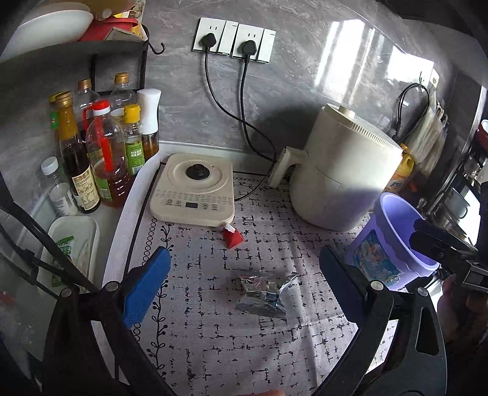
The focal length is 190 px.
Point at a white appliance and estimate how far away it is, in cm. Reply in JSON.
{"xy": [194, 191], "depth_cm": 38.5}
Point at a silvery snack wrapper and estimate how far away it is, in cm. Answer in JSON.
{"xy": [261, 298], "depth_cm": 23.2}
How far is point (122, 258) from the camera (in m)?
0.258
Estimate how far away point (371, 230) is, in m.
0.279
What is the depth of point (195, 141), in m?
0.483
